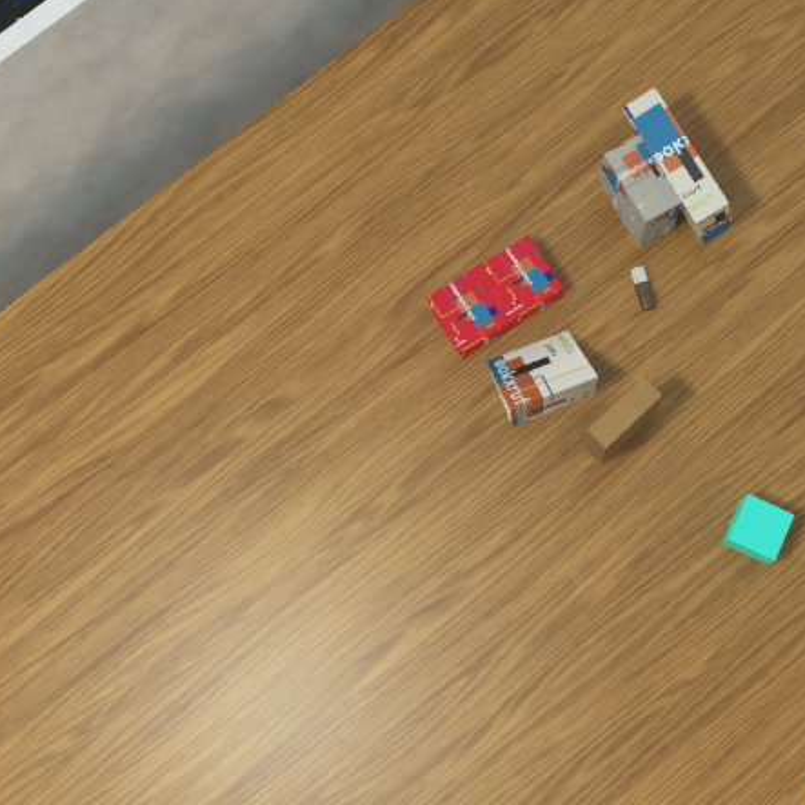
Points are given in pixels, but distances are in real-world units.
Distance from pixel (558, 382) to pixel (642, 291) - 0.136 m
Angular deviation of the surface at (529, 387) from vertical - 39 deg
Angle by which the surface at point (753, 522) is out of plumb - 90 deg
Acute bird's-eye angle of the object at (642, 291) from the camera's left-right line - 75 deg
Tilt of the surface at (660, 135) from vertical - 77 deg
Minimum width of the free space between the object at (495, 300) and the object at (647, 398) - 0.115 m
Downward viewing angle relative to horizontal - 77 deg
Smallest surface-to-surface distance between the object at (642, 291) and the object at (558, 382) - 0.071 m
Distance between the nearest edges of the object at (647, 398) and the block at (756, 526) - 0.108 m
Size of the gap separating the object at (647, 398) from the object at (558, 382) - 0.028 m
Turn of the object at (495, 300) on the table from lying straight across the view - 31 deg
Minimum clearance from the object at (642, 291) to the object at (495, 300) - 0.065 m
